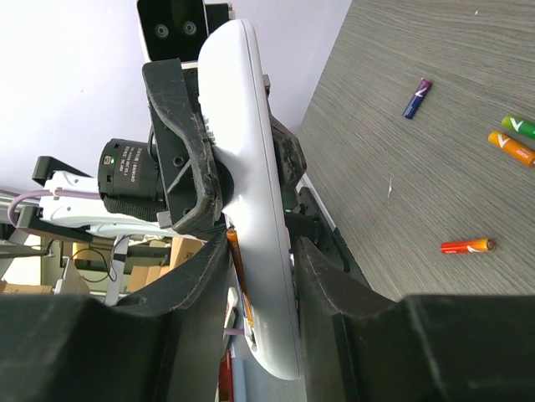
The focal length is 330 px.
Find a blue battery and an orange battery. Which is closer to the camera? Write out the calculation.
Blue battery: at (424, 87), depth ≈ 34.3 cm
Orange battery: at (481, 244), depth ≈ 25.1 cm
Depths: 25.1 < 34.3
Answer: orange battery
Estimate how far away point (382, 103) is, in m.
0.417
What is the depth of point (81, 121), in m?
0.625
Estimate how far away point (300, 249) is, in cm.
12.0
